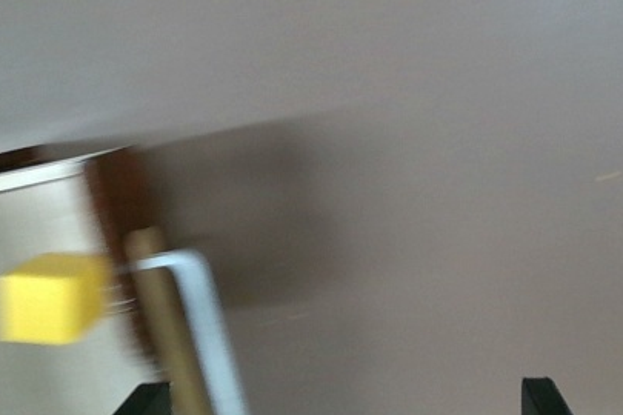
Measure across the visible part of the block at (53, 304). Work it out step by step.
Real size ≈ 6.8 cm
Edges: (53, 252), (53, 345)
Apparent size = 345 − 252 = 93 px
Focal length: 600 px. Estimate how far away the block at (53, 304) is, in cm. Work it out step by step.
Distance = focal length × real size ÷ apparent size = 600 × 6.8 ÷ 93 = 43.9 cm
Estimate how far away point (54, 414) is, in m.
0.48
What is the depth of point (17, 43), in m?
0.54
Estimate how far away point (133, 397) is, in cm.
13.9
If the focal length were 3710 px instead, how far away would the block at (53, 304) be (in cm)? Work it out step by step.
Distance = focal length × real size ÷ apparent size = 3710 × 6.8 ÷ 93 = 271.3 cm
